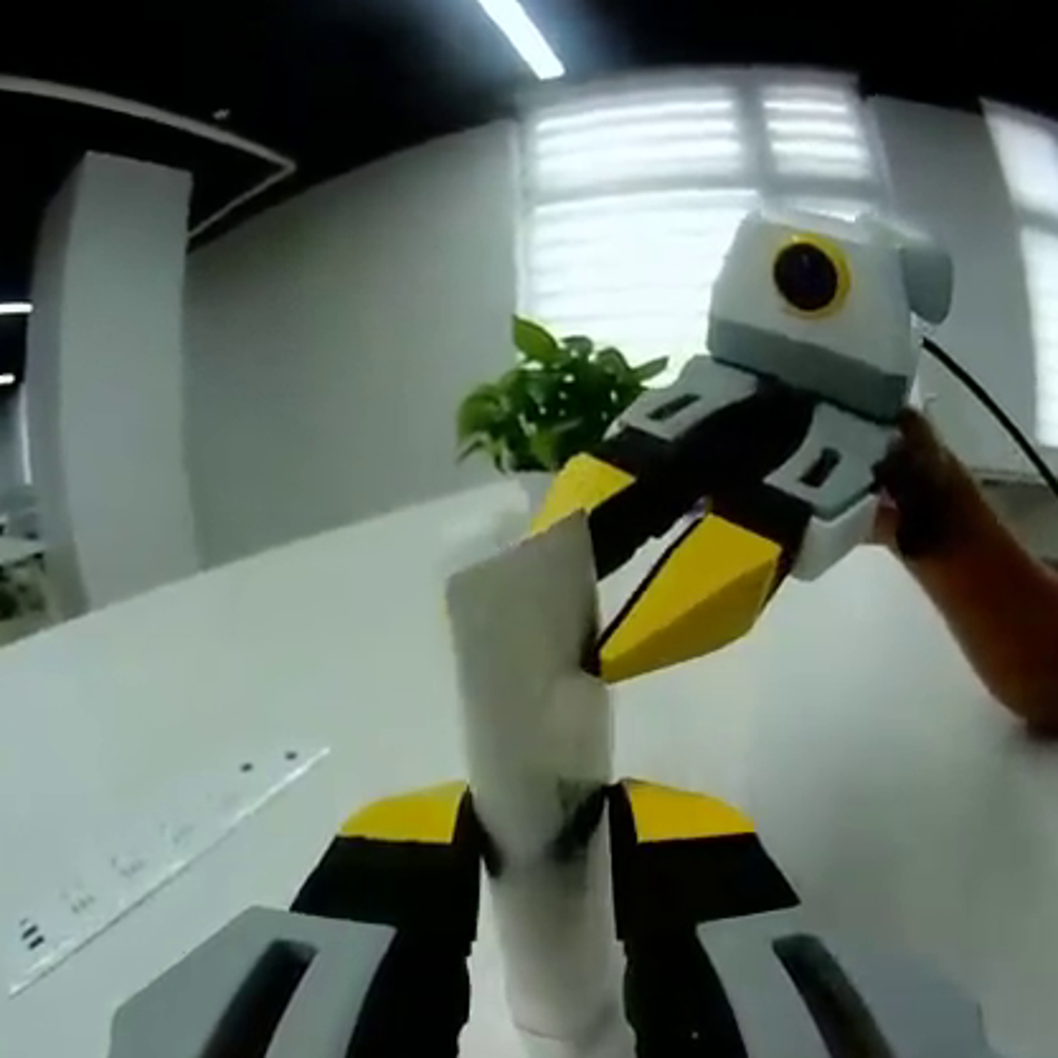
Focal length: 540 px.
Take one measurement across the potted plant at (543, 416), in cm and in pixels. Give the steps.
Real size ≈ 27.2 cm
Opposite edges: (509, 470), (592, 340)
Apparent size = √((592 − 509)² + (470 − 340)²) = 154 px
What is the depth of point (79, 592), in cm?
180.4
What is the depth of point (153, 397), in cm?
205.6
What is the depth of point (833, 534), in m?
0.13
